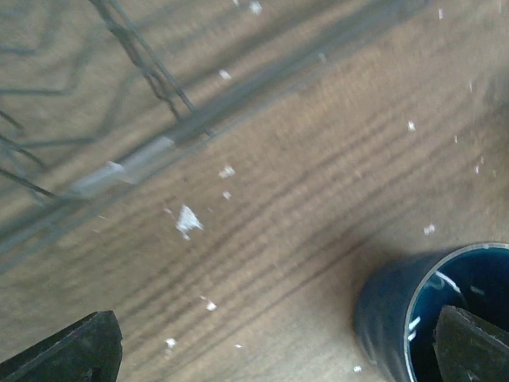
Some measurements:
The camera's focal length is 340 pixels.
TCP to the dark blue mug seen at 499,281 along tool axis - 8 centimeters
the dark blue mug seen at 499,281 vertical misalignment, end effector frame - Down by 5 centimeters
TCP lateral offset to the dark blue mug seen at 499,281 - Right by 13 centimeters
